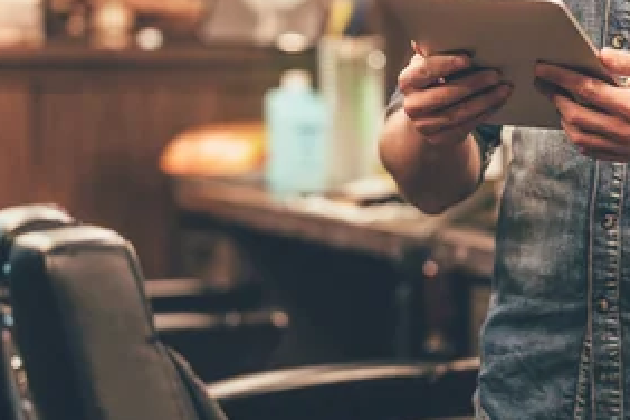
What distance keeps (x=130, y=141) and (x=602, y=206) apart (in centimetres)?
269

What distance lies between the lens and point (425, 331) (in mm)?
3126

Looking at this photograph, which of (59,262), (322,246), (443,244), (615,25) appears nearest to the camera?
(615,25)

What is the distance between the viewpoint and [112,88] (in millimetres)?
4307

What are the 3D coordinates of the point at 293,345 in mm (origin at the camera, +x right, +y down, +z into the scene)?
(-44, 284, 3983)

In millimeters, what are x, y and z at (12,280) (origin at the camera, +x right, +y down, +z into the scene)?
(-331, 77, 2096)

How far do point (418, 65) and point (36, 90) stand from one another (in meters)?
2.73

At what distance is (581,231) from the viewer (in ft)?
5.69

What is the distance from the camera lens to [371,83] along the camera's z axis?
12.9 ft

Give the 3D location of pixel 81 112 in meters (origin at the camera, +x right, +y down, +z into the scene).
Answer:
(-0.53, -0.22, 4.30)

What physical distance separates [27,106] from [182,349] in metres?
1.16

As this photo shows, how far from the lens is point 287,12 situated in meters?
4.31

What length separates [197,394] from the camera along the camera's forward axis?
2078 millimetres

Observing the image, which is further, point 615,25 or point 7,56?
point 7,56

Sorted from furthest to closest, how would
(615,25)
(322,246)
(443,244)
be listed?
(322,246), (443,244), (615,25)

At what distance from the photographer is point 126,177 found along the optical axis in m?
4.32

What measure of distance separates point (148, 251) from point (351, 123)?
0.65 meters

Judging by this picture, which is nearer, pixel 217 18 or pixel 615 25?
pixel 615 25

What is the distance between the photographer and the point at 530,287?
177cm

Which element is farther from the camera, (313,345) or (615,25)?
(313,345)

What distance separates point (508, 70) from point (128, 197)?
2780mm

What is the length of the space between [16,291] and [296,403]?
19.4 inches

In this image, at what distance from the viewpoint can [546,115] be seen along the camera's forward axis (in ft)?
5.37
